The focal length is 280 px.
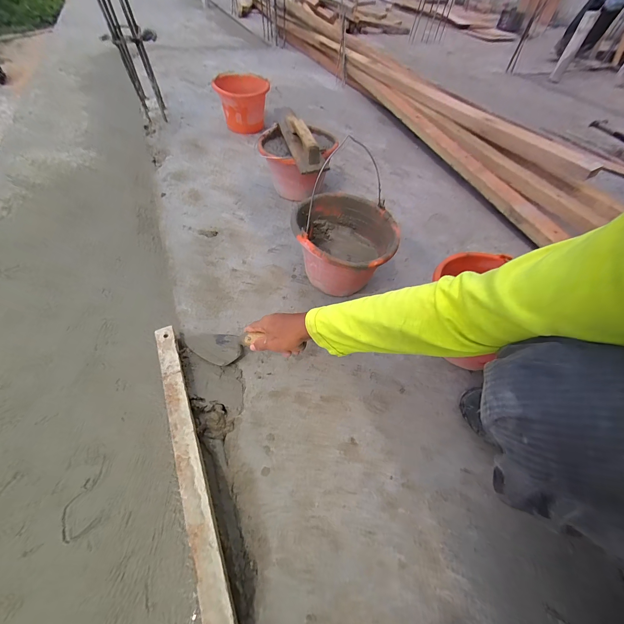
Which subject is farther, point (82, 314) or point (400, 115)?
point (400, 115)

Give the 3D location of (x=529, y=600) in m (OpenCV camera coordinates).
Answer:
(0.312, 0.414, 0.403)

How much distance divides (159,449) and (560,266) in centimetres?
60.6

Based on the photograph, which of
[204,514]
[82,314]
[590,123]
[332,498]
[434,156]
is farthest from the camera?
[590,123]

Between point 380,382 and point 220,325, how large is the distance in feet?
1.22

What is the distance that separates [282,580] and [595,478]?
1.343ft

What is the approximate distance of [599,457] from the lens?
0.544ft

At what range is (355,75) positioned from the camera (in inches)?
64.64

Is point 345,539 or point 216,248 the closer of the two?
point 345,539

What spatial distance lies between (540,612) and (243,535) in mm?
437

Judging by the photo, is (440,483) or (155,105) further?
(155,105)

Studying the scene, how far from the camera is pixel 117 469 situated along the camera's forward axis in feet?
1.56

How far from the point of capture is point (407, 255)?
0.81 m

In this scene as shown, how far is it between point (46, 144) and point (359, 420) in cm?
164.9

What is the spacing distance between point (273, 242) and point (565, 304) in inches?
27.61

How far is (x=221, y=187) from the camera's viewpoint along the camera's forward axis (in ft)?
3.26

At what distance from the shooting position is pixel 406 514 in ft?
1.47

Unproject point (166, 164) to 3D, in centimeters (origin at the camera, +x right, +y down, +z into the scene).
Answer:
(-54.1, -55.0, 104.4)

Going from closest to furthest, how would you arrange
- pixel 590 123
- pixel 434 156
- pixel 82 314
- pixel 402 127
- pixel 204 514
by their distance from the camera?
1. pixel 204 514
2. pixel 82 314
3. pixel 434 156
4. pixel 402 127
5. pixel 590 123

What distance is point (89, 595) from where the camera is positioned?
15.26 inches

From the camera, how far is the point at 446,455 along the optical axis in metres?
0.50

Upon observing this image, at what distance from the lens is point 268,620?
370mm

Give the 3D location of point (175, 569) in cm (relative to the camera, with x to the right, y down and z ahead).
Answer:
(-20.0, 37.6, 41.0)
